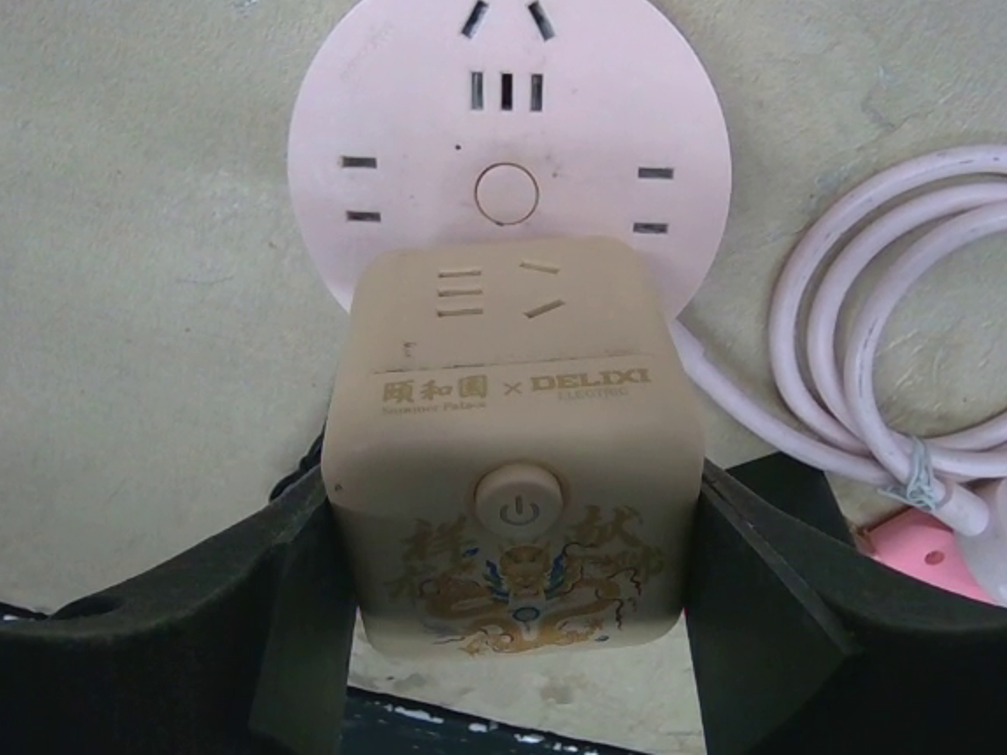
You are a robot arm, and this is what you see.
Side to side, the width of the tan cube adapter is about 2.1 in.
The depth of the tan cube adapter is 4.2 in.
